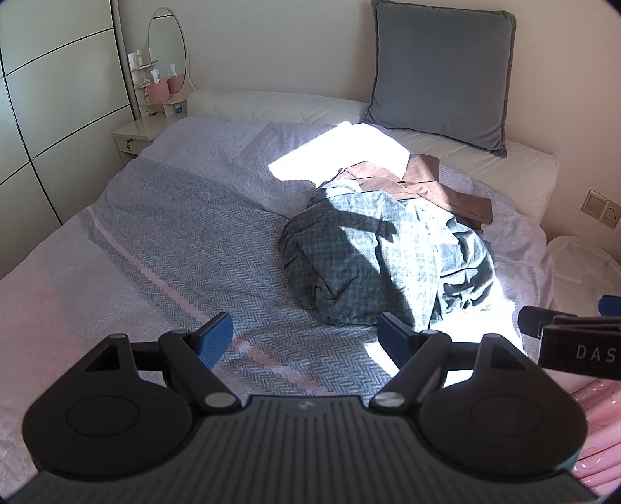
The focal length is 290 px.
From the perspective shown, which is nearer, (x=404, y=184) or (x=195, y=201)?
(x=404, y=184)

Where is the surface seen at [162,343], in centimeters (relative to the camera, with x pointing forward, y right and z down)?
(8.6, -4.8, 3.3)

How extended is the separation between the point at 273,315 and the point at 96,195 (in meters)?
1.84

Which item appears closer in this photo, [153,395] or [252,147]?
[153,395]

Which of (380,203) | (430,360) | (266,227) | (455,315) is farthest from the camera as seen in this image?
(266,227)

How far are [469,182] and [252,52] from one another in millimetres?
950

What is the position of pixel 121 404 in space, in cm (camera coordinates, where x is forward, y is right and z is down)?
(5.1, -4.4, 3.7)

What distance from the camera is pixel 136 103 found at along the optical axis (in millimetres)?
1607

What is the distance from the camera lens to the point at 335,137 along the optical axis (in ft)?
2.14

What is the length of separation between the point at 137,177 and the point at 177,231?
361 mm

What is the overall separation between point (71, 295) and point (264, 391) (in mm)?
615

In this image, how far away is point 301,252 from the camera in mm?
531

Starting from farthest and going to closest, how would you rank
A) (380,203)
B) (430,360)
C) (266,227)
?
(266,227), (380,203), (430,360)

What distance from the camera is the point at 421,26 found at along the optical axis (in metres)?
0.55

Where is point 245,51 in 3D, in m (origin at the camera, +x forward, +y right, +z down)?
(0.978, -0.247, -0.804)

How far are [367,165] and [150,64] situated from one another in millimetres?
1560

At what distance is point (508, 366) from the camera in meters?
0.07

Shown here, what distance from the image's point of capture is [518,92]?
0.54 metres

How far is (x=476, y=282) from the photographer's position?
42.6 centimetres

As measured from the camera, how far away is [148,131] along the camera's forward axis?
4.265 feet

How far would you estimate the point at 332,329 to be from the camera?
17.95 inches

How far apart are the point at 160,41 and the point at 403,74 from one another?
141.9 cm

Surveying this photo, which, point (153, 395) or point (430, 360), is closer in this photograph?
point (153, 395)
